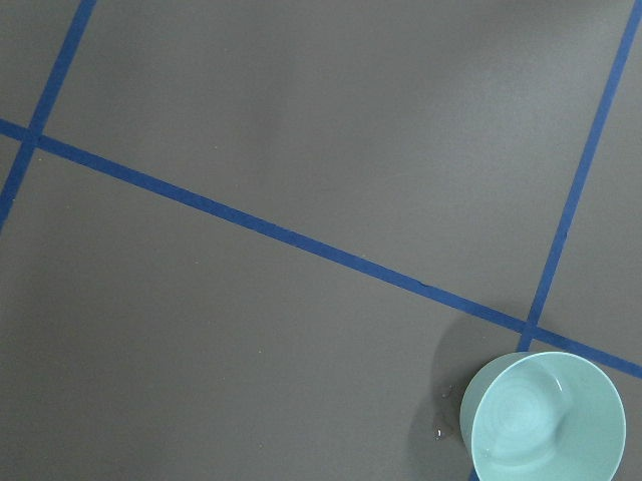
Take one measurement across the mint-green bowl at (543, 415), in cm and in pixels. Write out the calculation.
Physical size ≈ 11.7 cm
Opposite edges: (460, 416), (624, 416)
Size in pixels = 624 - 460 = 164 px
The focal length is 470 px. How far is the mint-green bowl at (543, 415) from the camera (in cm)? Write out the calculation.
Distance = focal length · physical size / size in pixels = 470 · 11.7 / 164 = 33.5 cm
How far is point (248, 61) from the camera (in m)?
0.344
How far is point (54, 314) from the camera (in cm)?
33.0
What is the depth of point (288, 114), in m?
0.349
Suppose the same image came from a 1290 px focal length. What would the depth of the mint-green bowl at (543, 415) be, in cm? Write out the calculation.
Distance = focal length · physical size / size in pixels = 1290 · 11.7 / 164 = 92.0 cm
